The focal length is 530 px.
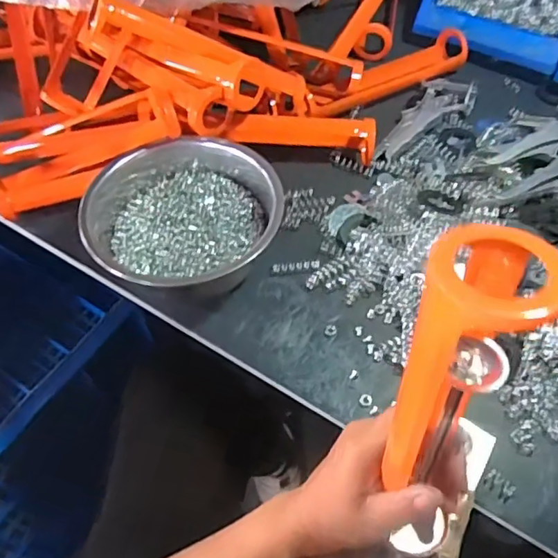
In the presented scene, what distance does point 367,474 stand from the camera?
1.054 ft

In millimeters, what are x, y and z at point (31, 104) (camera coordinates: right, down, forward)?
(-311, -220, 671)

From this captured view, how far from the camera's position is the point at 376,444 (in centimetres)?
32.3

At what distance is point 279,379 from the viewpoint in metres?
0.476

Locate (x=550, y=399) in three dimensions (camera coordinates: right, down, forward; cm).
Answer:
(23.2, 10.2, 45.5)

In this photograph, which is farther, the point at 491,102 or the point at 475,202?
the point at 491,102

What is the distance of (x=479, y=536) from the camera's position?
84.4 centimetres

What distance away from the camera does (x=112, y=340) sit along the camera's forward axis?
2.436 ft

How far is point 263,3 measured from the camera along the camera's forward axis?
2.037ft

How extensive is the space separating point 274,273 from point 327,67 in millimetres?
341

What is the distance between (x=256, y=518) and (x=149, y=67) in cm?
45.2

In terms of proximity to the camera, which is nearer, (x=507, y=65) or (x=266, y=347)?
(x=266, y=347)

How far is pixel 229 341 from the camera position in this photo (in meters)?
0.499

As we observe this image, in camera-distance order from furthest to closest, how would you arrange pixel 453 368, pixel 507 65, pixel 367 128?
pixel 507 65, pixel 367 128, pixel 453 368

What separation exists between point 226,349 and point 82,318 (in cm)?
33.3

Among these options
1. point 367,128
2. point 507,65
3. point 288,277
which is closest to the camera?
point 288,277

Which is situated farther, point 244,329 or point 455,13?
point 455,13

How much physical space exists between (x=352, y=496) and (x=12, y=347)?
23.60 inches

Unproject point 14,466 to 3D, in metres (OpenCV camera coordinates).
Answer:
(-0.344, 0.243, 0.693)

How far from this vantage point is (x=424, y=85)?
70.0 cm

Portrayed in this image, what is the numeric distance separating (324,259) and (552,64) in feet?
1.394

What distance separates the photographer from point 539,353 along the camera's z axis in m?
0.463

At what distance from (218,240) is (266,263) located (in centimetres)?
5.4
